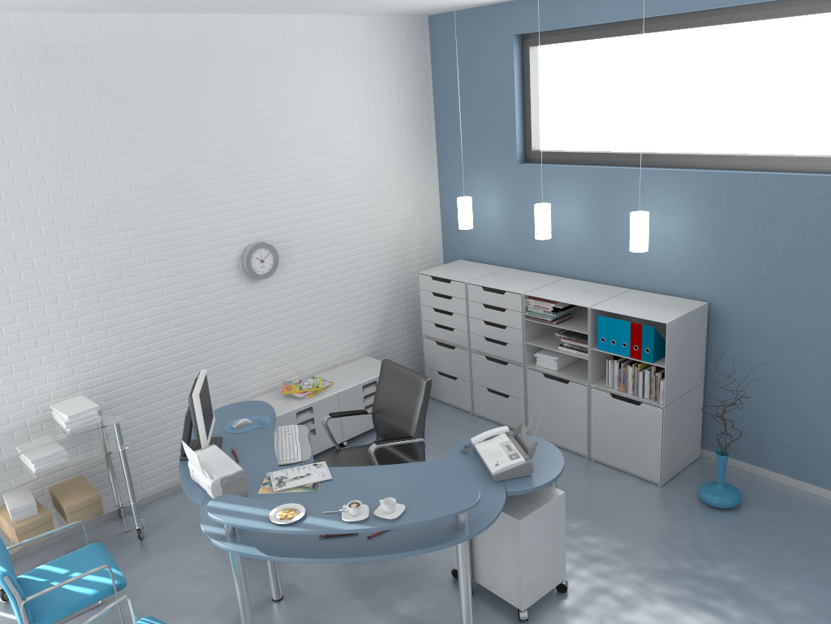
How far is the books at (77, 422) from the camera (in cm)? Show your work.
Endpoints: (53, 417), (101, 419)
Actual span ≈ 29.3 cm
Span in the image = √((101 - 53)² + (419 - 417)²) = 48 px
Focal length ≈ 720 px
Depth = focal length × actual span / span in the image = 720 × 29.3 / 48 = 439.5 cm
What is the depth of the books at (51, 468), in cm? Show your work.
Endpoints: (28, 469), (69, 465)
Actual span ≈ 24.9 cm
Span in the image = √((69 - 28)² + (469 - 465)²) = 41 px
Depth = focal length × actual span / span in the image = 720 × 24.9 / 41 = 437.3 cm
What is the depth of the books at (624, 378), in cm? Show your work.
Endpoints: (625, 364), (623, 391)
Actual span ≈ 18.8 cm
Span in the image = √((625 - 623)² + (391 - 364)²) = 27 px
Depth = focal length × actual span / span in the image = 720 × 18.8 / 27 = 501.3 cm
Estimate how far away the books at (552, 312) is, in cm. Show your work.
Endpoints: (525, 313), (570, 313)
Actual span ≈ 33.2 cm
Span in the image = 570 - 525 = 45 px
Depth = focal length × actual span / span in the image = 720 × 33.2 / 45 = 531.2 cm
